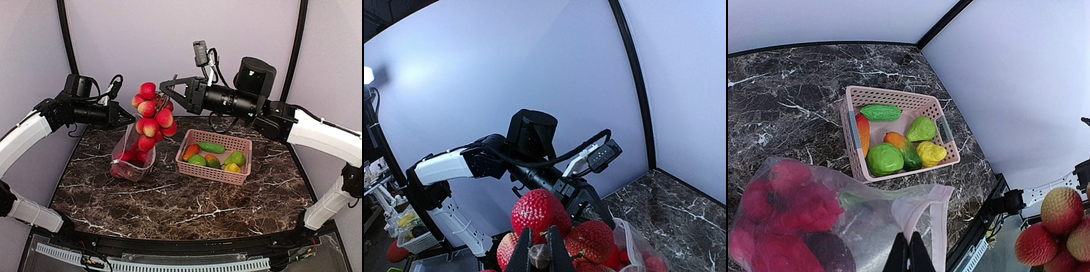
Operator: How far is the spot at pixel (670, 167) located from the bag at (635, 247)?
Robot: 659 mm
Operator: What's the camera depth reading for the spot at pixel (636, 257)?
Robot: 206 mm
Operator: Depth-wise, how much farther is the spot at pixel (571, 95) than the bag at (635, 247)?
Robot: 457 mm
Operator: Checking: how far is the spot at pixel (587, 69) from the spot at pixel (650, 225)?
Robot: 591 mm
Operator: distance from camera to the spot at pixel (547, 10)?
Robot: 587 mm
Operator: which of the spot at pixel (615, 162) and the spot at pixel (650, 225) does the camera see from farther away
Robot: The spot at pixel (615, 162)
Operator: What's the distance from my viewpoint to the spot at pixel (670, 167)?
Robot: 709 mm
Operator: what is distance of the spot at pixel (587, 69) to the camera
Robot: 668 mm
